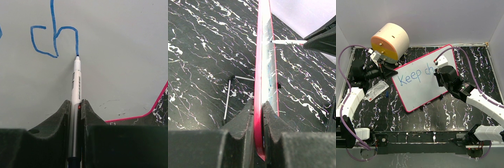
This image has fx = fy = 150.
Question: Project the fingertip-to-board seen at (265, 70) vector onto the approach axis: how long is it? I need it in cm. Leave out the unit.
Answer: 2.5

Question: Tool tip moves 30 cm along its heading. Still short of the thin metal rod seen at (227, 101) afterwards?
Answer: No.

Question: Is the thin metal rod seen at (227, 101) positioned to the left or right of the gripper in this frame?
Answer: left

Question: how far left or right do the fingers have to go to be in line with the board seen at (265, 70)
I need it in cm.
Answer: right 0.7

